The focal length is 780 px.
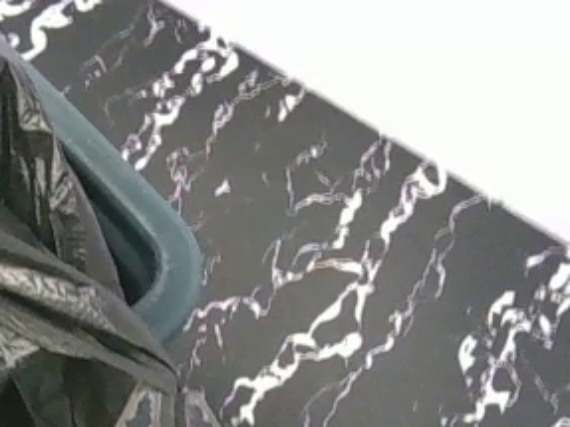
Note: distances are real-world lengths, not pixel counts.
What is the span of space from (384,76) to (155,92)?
18.8cm

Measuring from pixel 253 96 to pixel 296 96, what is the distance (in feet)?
0.125

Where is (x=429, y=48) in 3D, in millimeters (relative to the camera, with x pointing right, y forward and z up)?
(105, 615, 121)

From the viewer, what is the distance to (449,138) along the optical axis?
66.7 centimetres

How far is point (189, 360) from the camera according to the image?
21.56 inches

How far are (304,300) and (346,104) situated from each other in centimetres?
18.9

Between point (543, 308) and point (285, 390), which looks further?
point (543, 308)

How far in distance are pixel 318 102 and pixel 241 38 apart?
0.297 feet

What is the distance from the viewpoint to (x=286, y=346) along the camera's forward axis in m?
0.567

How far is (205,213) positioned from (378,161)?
155 millimetres

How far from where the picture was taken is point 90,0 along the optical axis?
708 millimetres

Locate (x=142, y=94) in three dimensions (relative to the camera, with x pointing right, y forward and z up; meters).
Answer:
(-0.122, 0.664, 0.100)

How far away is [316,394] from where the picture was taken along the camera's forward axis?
553 millimetres

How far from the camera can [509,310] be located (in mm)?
618

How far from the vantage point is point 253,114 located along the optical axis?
2.206 feet

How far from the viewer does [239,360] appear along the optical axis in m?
0.555

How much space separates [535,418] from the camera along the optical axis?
57.4cm

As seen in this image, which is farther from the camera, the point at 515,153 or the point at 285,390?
the point at 515,153

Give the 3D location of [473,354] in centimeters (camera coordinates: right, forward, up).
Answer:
(13.9, 59.2, -10.6)

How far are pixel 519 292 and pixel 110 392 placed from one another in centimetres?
53.8
